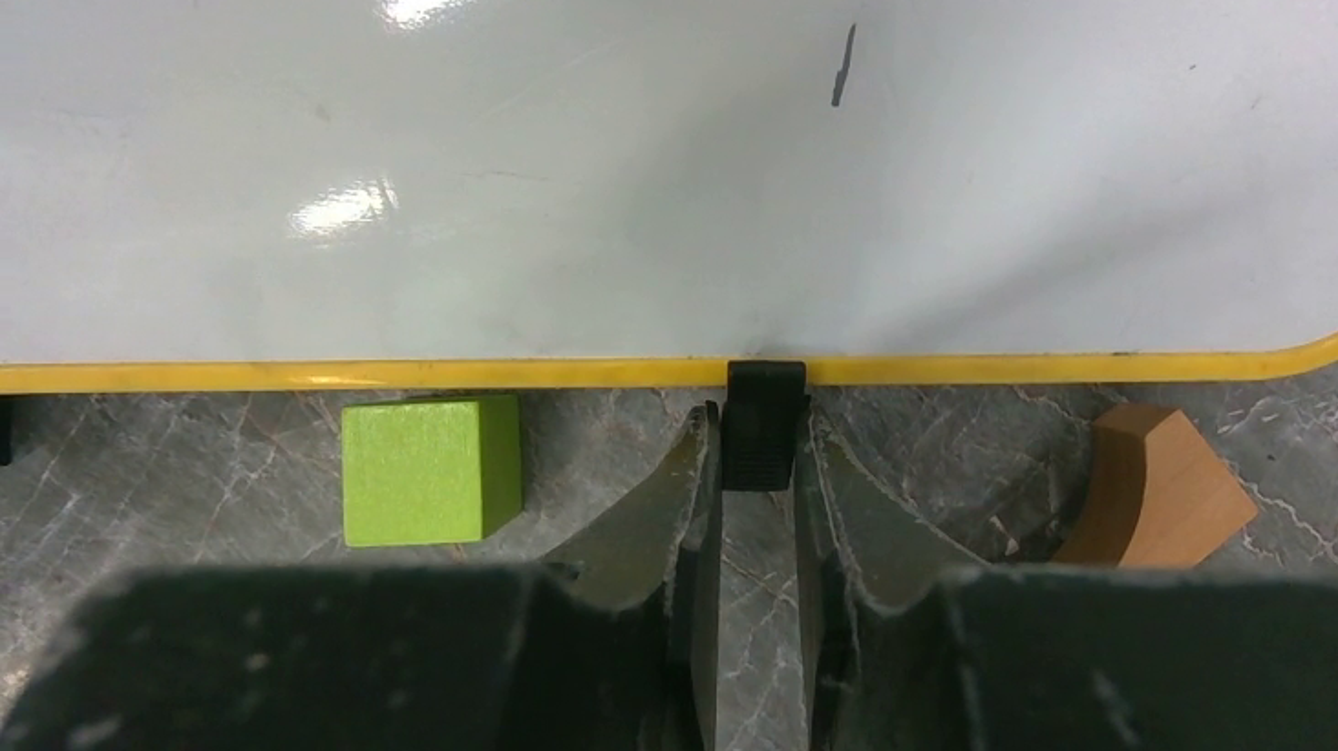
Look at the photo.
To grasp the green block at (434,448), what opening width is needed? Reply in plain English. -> 0.031 metres
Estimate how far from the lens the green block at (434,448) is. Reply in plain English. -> About 0.139 metres.
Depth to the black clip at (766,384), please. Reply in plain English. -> Roughly 0.138 metres.
